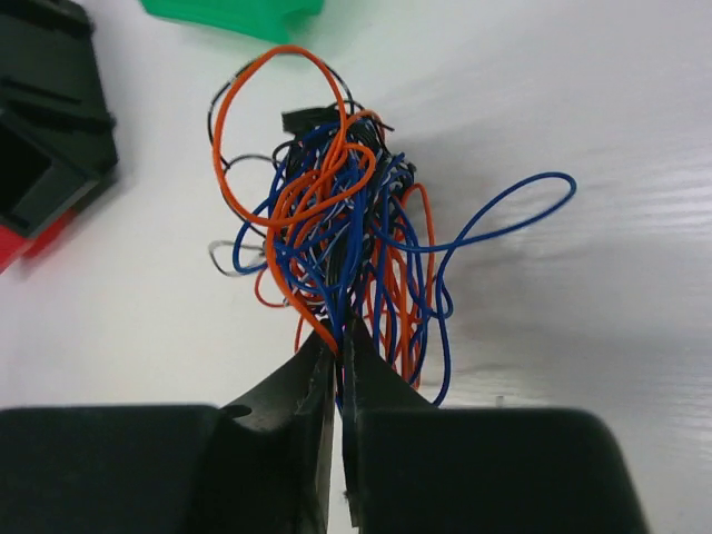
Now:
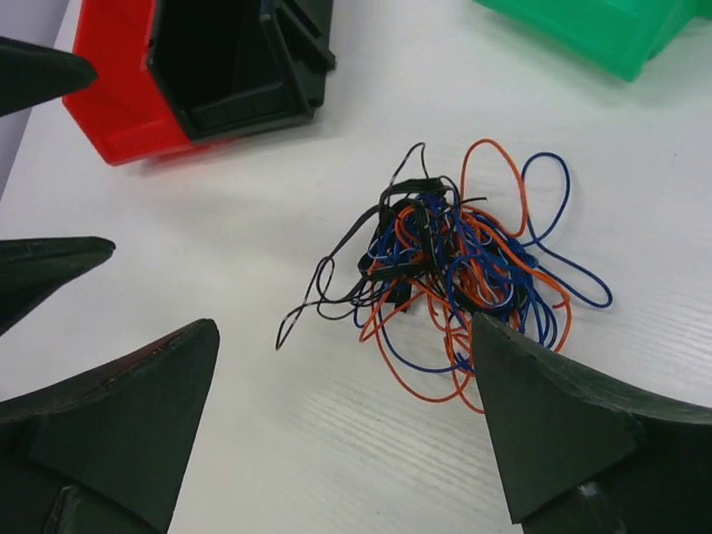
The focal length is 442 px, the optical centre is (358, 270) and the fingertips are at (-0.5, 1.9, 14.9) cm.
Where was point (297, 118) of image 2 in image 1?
[88, 185]
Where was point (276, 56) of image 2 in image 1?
[35, 140]
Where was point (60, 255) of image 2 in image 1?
out of view
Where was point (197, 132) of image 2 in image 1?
[26, 229]
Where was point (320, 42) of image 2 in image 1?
[87, 107]
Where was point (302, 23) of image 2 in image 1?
[54, 100]
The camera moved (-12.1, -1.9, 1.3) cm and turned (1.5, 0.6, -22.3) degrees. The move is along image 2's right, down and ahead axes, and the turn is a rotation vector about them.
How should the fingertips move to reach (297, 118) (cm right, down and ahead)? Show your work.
In image 1: (88, 185)
Lens distortion: small
Without the rotation = (88, 185) rotated by (-1.5, -0.6, 22.3) degrees = (134, 100)
Parallax in x = 134 − 297 = -163 px
Pixels from centre = 134 − 358 = -224 px
Depth = (focal length × move right − pixels from centre × move ahead) ÷ parallax = (442 × (-12.1) − (-224) × 1.3) ÷ (-163) = (-5348.2 − (-291.2)) ÷ (-163) = -5057 ÷ (-163) = 31.0 cm
Right of the camera = (x − centre x) × depth ÷ focal length = (297 − 358) × 31.0 ÷ 442 = -4.3 cm
Down from the camera = (y − centre y) × depth ÷ focal length = (118 − 270) × 31.0 ÷ 442 = -10.7 cm
Offset = (right, down, depth) − fingertips = (-4.3, -10.7, 31.0) − (-0.5, 1.9, 14.9) = (-3.8, -12.6, 16.1) cm
If I closed now, would that point be between the fingertips? no
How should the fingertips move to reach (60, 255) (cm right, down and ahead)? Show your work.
In image 1: out of view, so can't triangulate
Depth ≈ 16.4 cm
Right of the camera = (x − centre x) × depth ÷ focal length = (60 − 358) × 16.4 ÷ 442 = -11.1 cm
Down from the camera = (y − centre y) × depth ÷ focal length = (255 − 270) × 16.4 ÷ 442 = -0.6 cm
Offset = (right, down, depth) − fingertips = (-11.1, -0.6, 16.4) − (-0.5, 1.9, 14.9) = (-10.6, -2.5, 1.5) cm
If I closed now, would that point be between the fingertips? no
